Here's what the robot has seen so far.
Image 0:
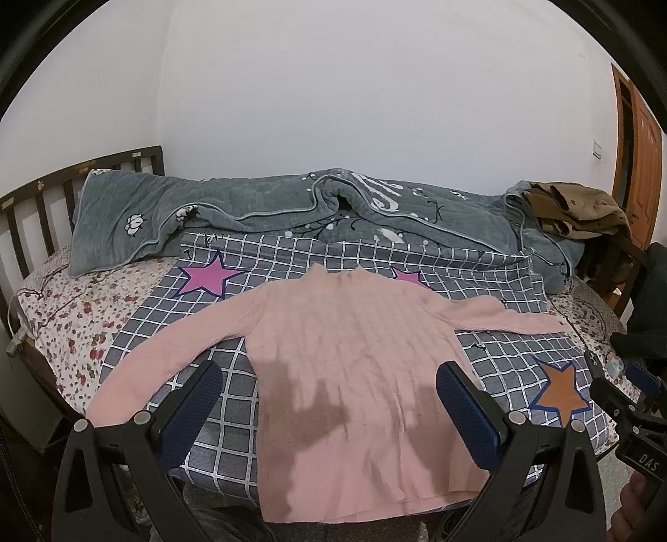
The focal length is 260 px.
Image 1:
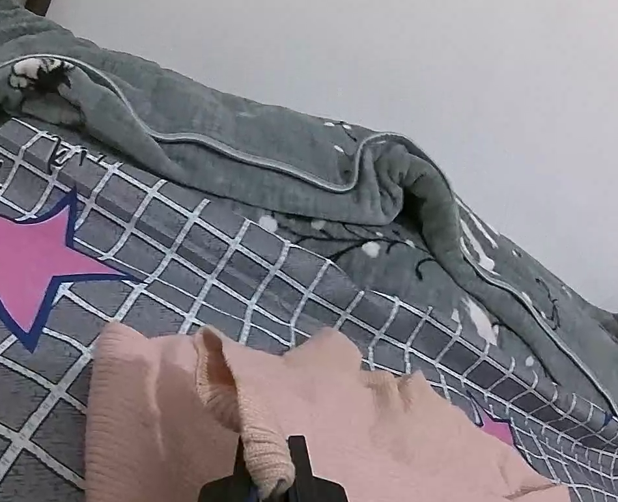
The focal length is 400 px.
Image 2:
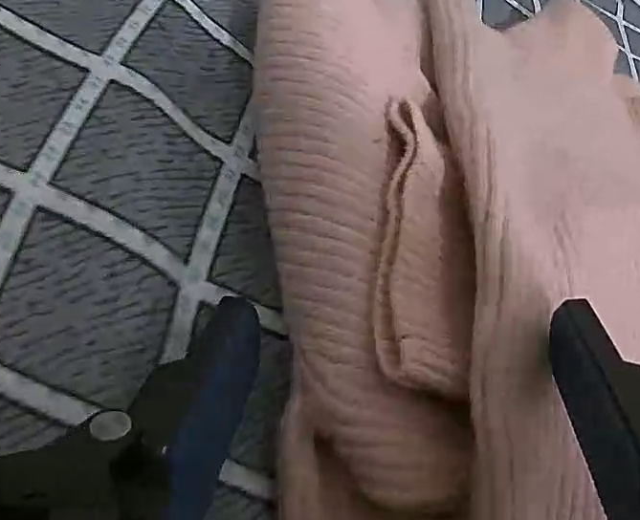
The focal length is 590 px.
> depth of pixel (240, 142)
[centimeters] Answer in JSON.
{"estimate_cm": 15}
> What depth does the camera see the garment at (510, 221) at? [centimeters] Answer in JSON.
{"estimate_cm": 13}
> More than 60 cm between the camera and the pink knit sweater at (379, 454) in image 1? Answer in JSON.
{"estimate": false}
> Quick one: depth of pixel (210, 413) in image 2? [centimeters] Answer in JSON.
{"estimate_cm": 9}
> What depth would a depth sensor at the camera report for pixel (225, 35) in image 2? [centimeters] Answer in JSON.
{"estimate_cm": 17}
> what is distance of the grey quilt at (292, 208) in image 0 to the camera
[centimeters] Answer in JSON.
{"estimate_cm": 67}
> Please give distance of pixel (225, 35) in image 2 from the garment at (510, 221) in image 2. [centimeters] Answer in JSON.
{"estimate_cm": 10}
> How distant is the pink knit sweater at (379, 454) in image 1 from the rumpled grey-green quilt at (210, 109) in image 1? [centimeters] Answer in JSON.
{"estimate_cm": 40}
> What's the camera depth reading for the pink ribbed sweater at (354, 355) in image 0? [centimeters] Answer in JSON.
{"estimate_cm": 38}
